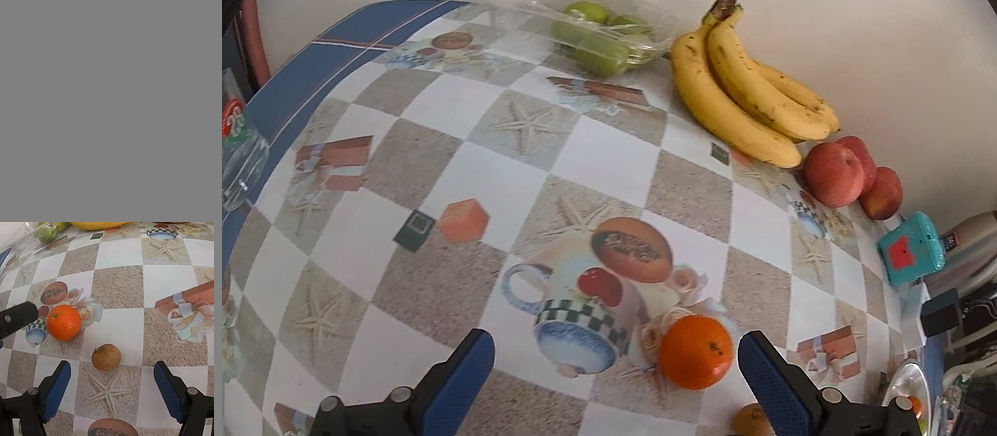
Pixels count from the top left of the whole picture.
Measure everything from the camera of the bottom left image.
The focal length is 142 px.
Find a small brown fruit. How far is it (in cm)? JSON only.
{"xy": [106, 357], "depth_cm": 11.9}
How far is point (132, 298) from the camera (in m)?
0.157
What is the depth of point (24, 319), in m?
0.095
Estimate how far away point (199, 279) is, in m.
0.139
